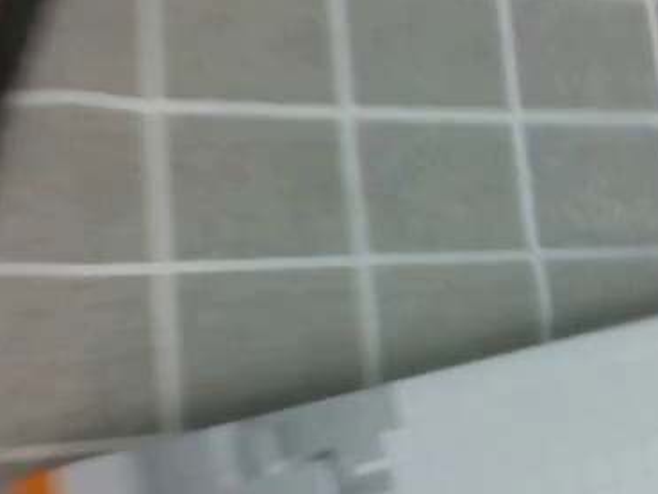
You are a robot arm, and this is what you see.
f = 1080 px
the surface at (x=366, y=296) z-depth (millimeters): 260
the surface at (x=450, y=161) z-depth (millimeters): 277
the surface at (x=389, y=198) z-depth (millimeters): 269
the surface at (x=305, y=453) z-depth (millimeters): 228
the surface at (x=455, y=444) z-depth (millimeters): 238
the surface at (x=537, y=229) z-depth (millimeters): 279
